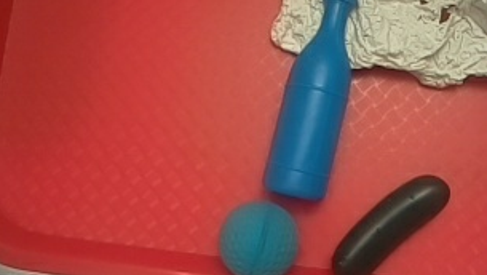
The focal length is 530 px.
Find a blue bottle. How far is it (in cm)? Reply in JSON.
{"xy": [316, 95], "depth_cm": 26.4}
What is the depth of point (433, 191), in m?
0.267
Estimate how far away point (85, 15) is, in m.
0.296
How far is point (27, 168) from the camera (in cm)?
28.9
